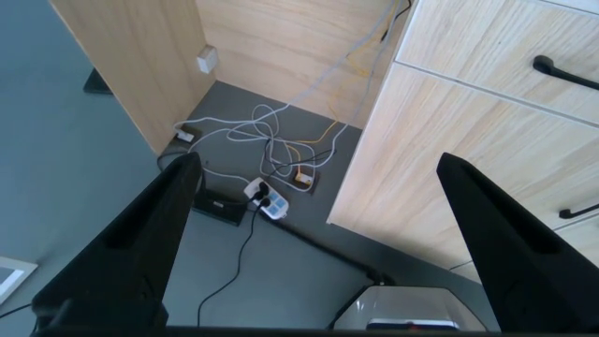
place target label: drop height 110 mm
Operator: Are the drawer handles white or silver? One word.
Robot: Black
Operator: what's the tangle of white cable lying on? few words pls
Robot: On the grey floor
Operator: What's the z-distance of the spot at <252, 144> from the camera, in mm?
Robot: 1206 millimeters
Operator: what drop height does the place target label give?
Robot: The label gives a drop height of 110 mm.
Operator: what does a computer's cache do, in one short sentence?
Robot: It keeps frequently used data close by so it can be read faster.
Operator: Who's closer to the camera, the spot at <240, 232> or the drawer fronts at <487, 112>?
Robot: the drawer fronts at <487, 112>
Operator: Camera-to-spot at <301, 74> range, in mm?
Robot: 1141 millimeters
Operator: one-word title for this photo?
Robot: Cables
